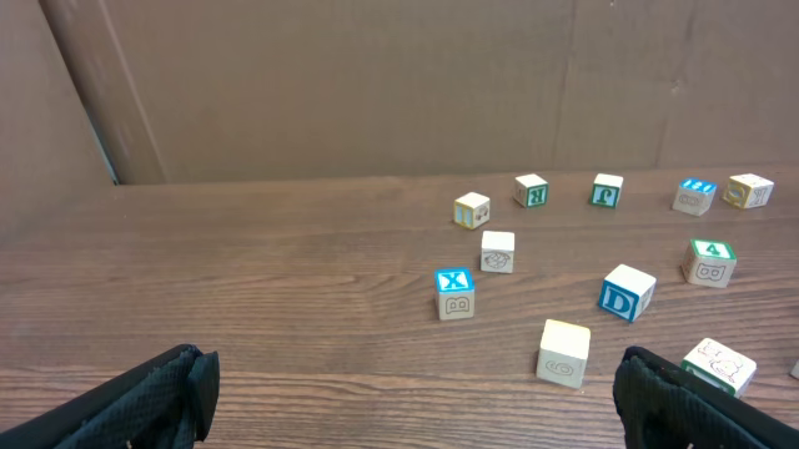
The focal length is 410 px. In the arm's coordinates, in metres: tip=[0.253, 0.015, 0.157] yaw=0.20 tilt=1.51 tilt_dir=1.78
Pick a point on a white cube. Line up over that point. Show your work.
White cube: at (497, 241)
Spot straight below the gripper: below the picture
Gap right in the picture ≈ 0.085 m
Gap up in the picture ≈ 0.263 m
Picture right, in the arm's axes = (cos(yaw), sin(yaw)) = (cos(0.20), sin(0.20)) = (0.980, 0.199)
Picture up, in the arm's axes = (-sin(yaw), cos(yaw)) = (-0.199, 0.980)
Move = gap right * picture right + gap up * picture up = 0.085 * (0.980, 0.199) + 0.263 * (-0.199, 0.980) = (0.031, 0.275) m
Goal = tip + move = (0.253, 0.015) + (0.031, 0.275) = (0.284, 0.290) m
Length of the move = sqrt(0.031^2 + 0.275^2) = 0.277 m
Already lined up (within 0.02 m)? 0.277 >= 0.02, so no
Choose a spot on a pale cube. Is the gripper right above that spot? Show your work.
Pale cube: at (567, 337)
Spot straight below the gripper: below the picture
Gap right in the picture ≈ 0.108 m
Gap up in the picture ≈ 0.137 m
Picture right, in the arm's axes = (cos(yaw), sin(yaw)) = (cos(0.20), sin(0.20)) = (0.980, 0.199)
Picture up, in the arm's axes = (-sin(yaw), cos(yaw)) = (-0.199, 0.980)
Move = gap right * picture right + gap up * picture up = 0.108 * (0.980, 0.199) + 0.137 * (-0.199, 0.980) = (0.079, 0.156) m
Goal = tip + move = (0.253, 0.015) + (0.079, 0.156) = (0.332, 0.171) m
Length of the move = sqrt(0.079^2 + 0.156^2) = 0.175 m
Lined up (within 0.02 m)? 0.175 >= 0.02, so no
